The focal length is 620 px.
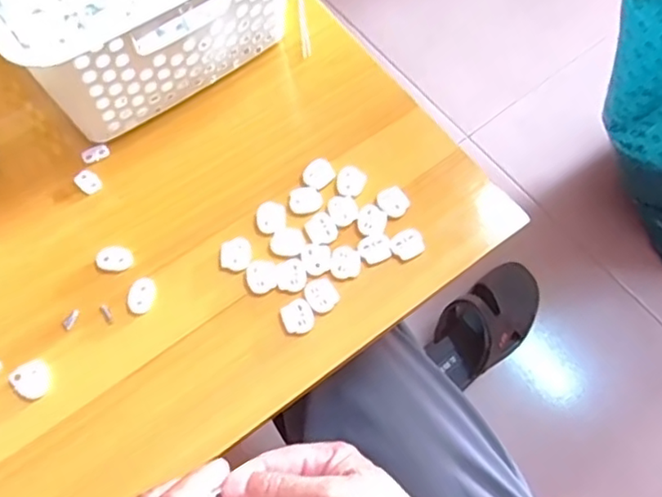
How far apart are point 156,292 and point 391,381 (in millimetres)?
195

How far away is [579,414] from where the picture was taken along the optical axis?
1062mm

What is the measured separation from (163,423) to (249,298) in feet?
0.310

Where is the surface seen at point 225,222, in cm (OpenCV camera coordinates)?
(-7.4, -1.8, 43.1)

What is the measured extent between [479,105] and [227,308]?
823mm

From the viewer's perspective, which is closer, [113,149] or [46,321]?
[46,321]

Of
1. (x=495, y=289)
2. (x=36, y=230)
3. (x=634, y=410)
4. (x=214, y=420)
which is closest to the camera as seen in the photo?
(x=214, y=420)

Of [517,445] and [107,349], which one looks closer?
[107,349]

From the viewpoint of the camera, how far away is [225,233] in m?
0.428

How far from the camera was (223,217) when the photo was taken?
433mm

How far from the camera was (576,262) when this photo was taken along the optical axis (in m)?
0.999

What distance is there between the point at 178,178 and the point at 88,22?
0.141 m

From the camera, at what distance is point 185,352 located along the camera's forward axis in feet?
1.324

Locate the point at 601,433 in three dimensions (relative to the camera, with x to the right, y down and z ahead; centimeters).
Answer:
(45.5, 31.2, 104.5)

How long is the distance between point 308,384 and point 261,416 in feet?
0.116

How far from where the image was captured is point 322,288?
16.31 inches

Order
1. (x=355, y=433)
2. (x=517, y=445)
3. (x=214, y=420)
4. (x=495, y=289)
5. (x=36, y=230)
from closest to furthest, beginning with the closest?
(x=214, y=420) → (x=36, y=230) → (x=355, y=433) → (x=495, y=289) → (x=517, y=445)

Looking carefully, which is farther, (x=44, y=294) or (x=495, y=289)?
(x=495, y=289)

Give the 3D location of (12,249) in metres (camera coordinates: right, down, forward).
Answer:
(-0.219, 0.001, 0.426)

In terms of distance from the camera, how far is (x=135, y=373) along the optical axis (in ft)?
1.307

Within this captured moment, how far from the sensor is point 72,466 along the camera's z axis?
0.375 metres

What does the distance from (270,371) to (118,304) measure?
110mm

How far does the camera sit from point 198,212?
0.435 m
